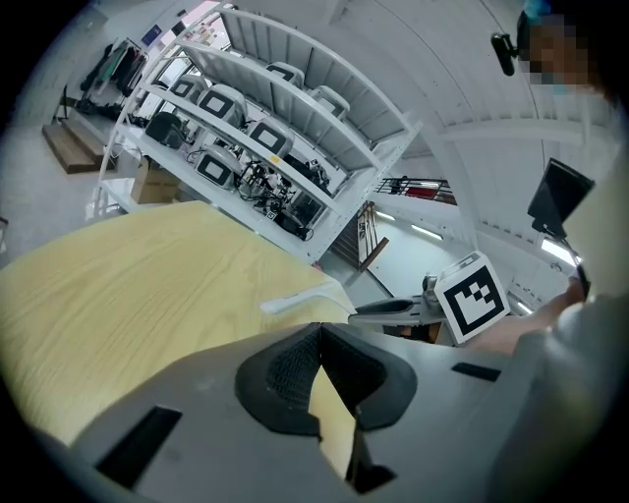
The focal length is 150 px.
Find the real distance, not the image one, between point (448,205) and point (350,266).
308.5 cm
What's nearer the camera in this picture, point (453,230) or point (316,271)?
point (316,271)
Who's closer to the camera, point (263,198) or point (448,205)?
point (263,198)
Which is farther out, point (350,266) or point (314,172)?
point (350,266)
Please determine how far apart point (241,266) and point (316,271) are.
31.8 cm
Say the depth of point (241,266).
28.5 cm
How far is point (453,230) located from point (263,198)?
459.4 cm
